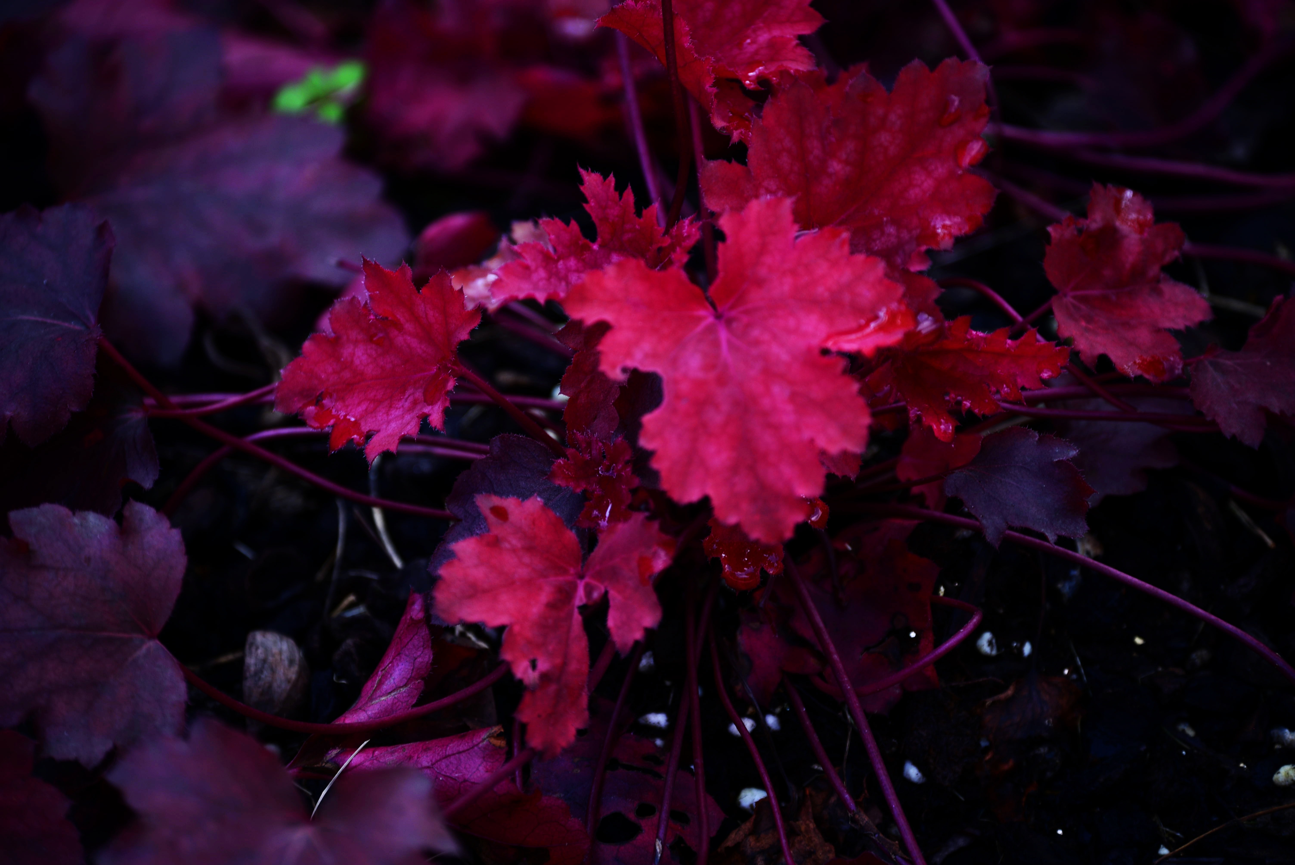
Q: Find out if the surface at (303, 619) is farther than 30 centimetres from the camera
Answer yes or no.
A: No
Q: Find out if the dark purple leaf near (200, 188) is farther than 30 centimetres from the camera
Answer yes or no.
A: No
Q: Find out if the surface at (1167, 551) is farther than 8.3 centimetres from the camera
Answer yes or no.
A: Yes
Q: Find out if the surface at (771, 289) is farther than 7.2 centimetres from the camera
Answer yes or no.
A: Yes
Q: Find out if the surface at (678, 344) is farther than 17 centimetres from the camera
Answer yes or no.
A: No
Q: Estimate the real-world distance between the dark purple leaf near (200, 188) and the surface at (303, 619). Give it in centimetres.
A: Approximately 10.0 centimetres
